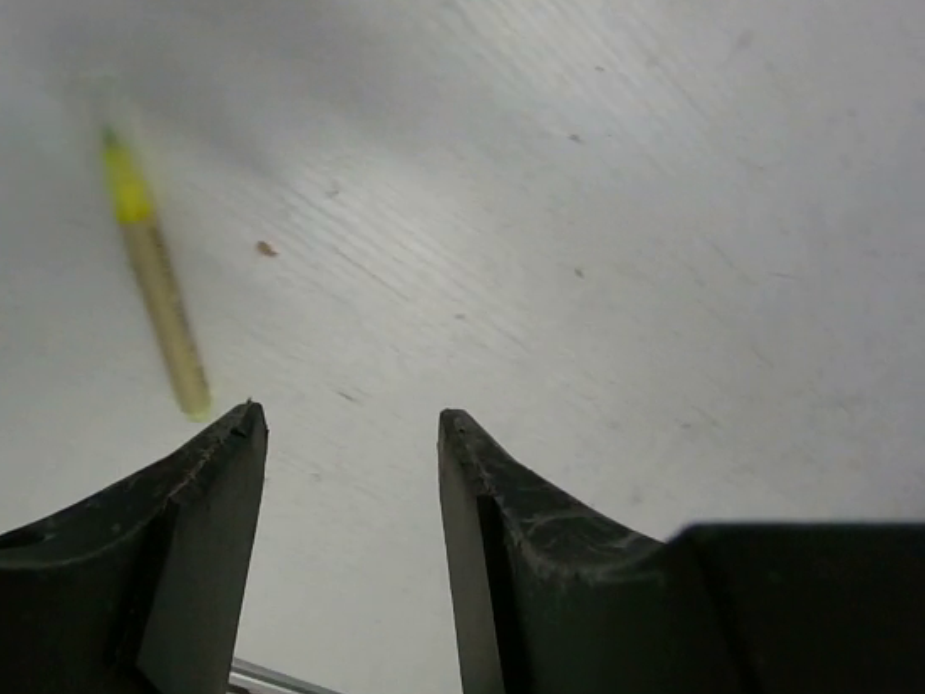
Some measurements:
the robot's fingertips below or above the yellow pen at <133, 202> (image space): below
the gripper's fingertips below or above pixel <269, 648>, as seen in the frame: above
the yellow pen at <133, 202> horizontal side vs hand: left
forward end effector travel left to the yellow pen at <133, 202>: 3.1 inches
